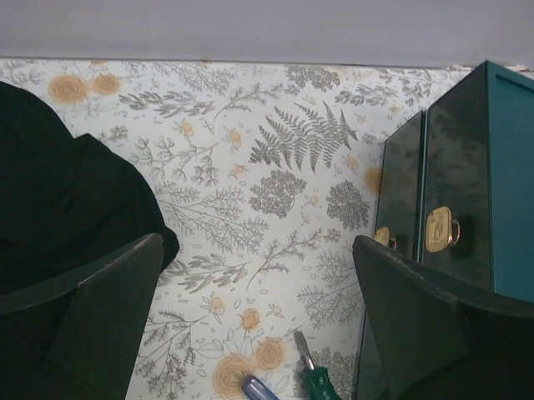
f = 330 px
### If the gripper moved left, as seen from its wrist camera, would that carry it toward the green-handled screwdriver at (315, 378)?
no

### The black cloth at (77, 202) sits toward which compass direction, east or west, if this photo was taken with the camera level and looking south?
east

